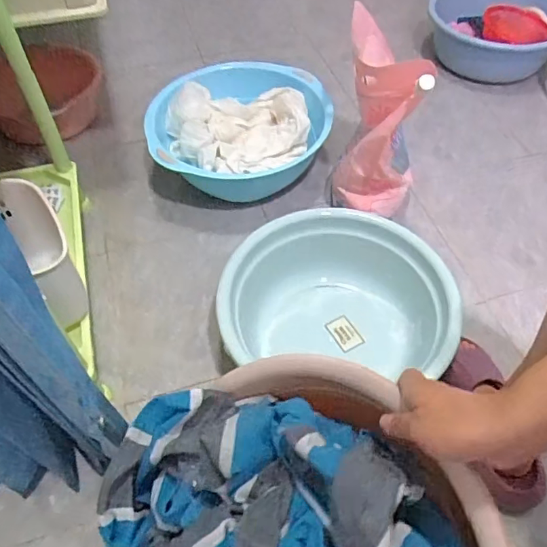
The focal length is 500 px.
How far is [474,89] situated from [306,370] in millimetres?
1067

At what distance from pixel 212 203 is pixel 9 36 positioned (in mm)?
439

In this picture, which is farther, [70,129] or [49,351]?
[70,129]

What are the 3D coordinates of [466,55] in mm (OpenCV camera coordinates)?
(485, -548, 1238)

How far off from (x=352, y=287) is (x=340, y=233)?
0.094m

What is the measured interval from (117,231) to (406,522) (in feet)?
2.343

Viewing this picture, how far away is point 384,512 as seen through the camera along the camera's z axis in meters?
0.368

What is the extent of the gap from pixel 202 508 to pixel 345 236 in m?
0.472

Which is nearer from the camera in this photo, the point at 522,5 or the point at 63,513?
the point at 63,513

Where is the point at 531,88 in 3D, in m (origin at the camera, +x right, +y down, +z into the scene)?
(0.642, -0.460, 1.220)

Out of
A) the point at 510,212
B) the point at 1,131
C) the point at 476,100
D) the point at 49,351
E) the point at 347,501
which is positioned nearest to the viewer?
the point at 347,501

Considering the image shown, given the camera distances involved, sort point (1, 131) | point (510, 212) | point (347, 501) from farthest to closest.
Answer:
point (1, 131) > point (510, 212) > point (347, 501)

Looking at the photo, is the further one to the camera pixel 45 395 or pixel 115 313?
pixel 115 313

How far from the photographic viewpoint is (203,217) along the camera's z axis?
0.979 meters

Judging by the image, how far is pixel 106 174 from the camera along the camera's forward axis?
1061 mm

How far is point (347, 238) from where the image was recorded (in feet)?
2.688

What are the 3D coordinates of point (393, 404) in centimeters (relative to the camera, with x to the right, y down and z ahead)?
(10.5, 11.4, 43.8)

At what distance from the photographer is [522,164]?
1089 millimetres

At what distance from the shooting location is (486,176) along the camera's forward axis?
106.1 cm

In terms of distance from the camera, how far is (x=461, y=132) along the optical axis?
1.163 metres

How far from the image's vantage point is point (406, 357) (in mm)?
784

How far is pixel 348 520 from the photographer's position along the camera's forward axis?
1.265 feet
